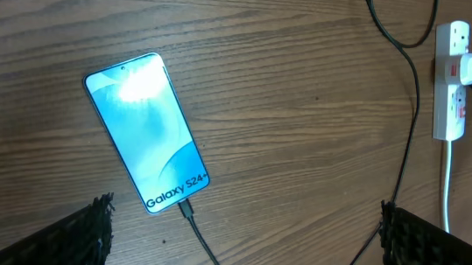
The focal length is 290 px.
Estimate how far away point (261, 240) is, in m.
0.38
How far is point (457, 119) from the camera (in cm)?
50.3
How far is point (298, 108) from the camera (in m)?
0.38
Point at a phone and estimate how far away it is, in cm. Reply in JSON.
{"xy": [132, 95], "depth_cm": 28.1}
